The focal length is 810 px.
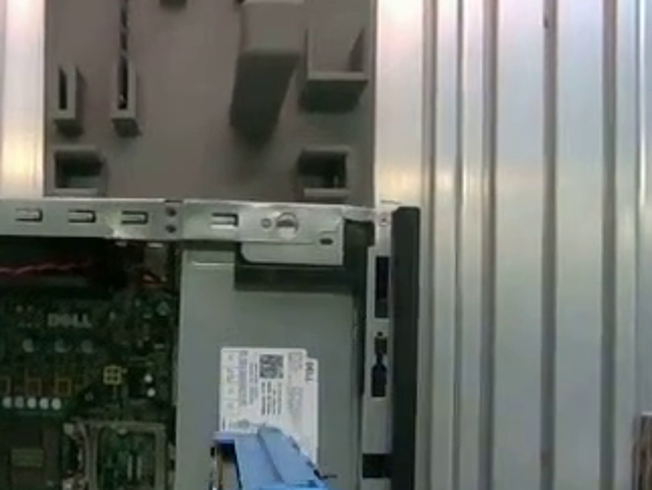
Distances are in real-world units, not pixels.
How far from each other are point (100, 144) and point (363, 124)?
168 mm

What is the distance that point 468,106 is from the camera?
547mm

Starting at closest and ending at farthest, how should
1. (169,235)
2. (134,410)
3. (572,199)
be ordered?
1. (169,235)
2. (134,410)
3. (572,199)

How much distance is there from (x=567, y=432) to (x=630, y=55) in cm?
25.1

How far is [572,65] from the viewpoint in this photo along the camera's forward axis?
1.842 feet

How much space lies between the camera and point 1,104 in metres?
0.50

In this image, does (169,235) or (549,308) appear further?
(549,308)

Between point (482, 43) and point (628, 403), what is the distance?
0.25m

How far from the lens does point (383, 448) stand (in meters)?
0.34

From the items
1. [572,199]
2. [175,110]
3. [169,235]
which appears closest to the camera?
[169,235]

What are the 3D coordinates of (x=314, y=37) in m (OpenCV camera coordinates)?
(-0.008, -0.131, 0.529)

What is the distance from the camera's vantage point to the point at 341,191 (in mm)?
481

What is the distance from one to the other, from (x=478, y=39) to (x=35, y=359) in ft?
1.15

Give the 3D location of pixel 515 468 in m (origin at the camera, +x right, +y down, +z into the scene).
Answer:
(0.121, 0.144, 0.519)

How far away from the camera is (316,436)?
34.6cm

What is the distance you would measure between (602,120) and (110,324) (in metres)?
0.34

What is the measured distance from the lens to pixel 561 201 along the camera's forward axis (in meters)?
0.55

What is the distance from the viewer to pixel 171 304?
19.08 inches

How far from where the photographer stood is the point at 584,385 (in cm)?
53.3

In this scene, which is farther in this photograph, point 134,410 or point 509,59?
point 509,59

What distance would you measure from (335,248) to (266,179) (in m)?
0.18

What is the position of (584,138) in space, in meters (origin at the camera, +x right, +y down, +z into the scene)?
(0.167, -0.068, 0.556)
